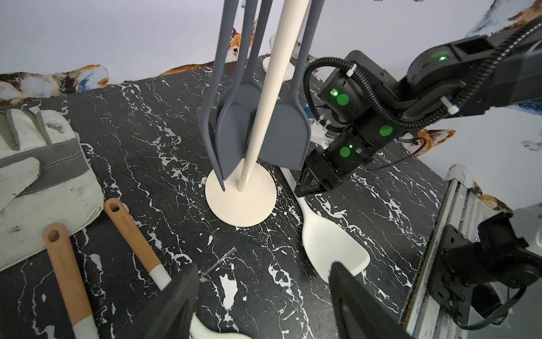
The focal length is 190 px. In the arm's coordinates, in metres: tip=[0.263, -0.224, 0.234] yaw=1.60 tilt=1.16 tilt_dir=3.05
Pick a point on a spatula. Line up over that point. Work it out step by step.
Spatula: at (330, 246)
Going straight down, the gripper lands at: (223, 307)
Error right in the picture ≈ 0.171 m
Error up in the picture ≈ 0.083 m
Picture right, in the arm's axes = (cos(yaw), sin(yaw)) = (cos(1.60), sin(1.60)) = (-0.029, 1.000)
Picture up, in the arm's axes = (-sin(yaw), cos(yaw)) = (-1.000, -0.029)
Move = error right * picture right + error up * picture up = 0.171 * (-0.029, 1.000) + 0.083 * (-1.000, -0.029) = (-0.088, 0.169) m
Goal = tip + move = (0.263, -0.224) + (-0.088, 0.169) = (0.175, -0.055) m
Distance to move = sqrt((-0.088)^2 + 0.169^2) = 0.191 m
Lined up already (within 0.02 m)? 0.191 >= 0.02, so no
